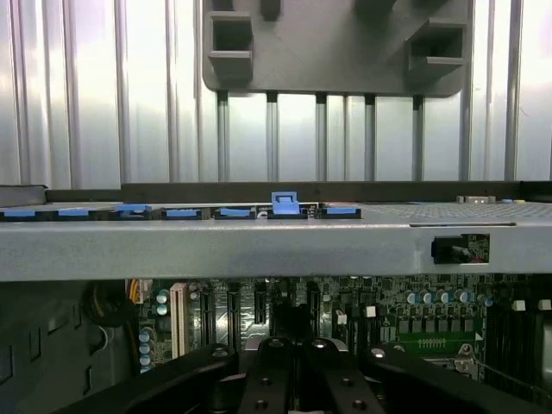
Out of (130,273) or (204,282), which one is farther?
(204,282)

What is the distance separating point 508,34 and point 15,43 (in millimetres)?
397

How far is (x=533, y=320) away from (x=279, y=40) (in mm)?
296

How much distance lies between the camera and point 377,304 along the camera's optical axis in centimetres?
26.3

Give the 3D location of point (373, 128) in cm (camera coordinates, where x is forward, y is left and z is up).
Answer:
(27.7, -8.0, 6.7)

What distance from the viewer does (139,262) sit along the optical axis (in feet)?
0.355

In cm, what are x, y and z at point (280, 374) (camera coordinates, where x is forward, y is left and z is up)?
(9.2, -0.1, -4.5)

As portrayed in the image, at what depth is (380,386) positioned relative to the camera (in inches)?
3.89

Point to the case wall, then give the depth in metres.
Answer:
(260, 246), 0.109 metres

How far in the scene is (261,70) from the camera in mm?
266

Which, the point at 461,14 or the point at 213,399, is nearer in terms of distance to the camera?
the point at 213,399

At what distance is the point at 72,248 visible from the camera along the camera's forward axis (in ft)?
0.351

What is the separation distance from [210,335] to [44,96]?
0.758 ft

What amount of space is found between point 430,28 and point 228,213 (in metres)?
0.202

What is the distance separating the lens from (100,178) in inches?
10.63

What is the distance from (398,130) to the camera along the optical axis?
10.91 inches

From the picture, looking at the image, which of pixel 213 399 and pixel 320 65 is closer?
pixel 213 399

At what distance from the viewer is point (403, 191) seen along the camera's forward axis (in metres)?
0.261
